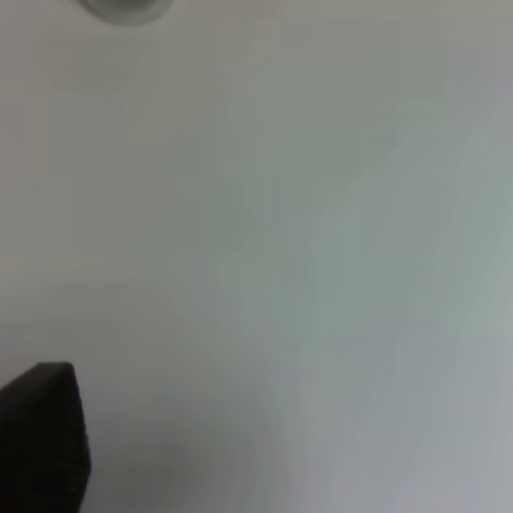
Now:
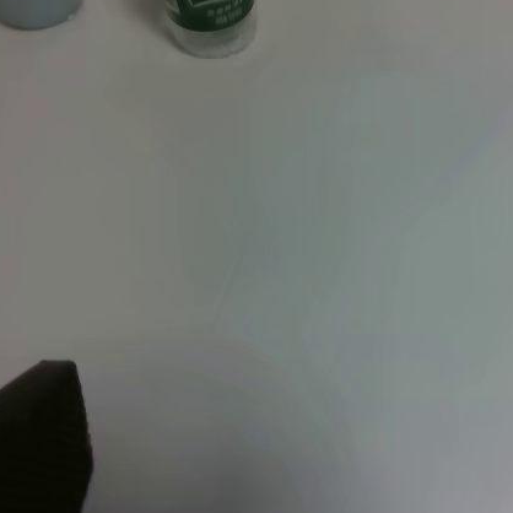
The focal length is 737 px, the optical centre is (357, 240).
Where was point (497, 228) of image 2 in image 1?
[414, 217]
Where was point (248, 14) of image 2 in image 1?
out of view
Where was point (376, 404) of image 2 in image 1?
[288, 392]
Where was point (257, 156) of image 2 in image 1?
[172, 132]
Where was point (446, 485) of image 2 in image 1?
[354, 473]
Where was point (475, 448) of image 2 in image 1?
[384, 436]
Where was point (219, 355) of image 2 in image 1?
[127, 341]
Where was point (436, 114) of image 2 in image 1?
[358, 97]
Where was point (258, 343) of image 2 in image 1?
[169, 329]
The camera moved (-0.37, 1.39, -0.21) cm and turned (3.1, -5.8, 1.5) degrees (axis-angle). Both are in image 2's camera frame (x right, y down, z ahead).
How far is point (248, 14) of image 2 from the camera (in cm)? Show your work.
Match in image 1: out of view, so can't triangulate
Depth by eye ≈ 48.3 cm
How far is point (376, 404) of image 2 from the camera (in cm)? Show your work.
Match in image 1: (288, 392)
Lens distortion: small
Corrected for the turn = (288, 392) rotated by (-3.1, 5.8, -1.5) degrees = (367, 434)
Parallax in y = 434 - 404 = 30 px
Pixels from centre = 434 - 240 = 194 px
Depth = (focal length · move down - pixels from centre · move ahead) / parallax = (737 · 1.39 - 194 · (-0.21)) / 30 = (1024.43 - (-40.74)) / 30 = 1065.17 / 30 = 35.5 cm
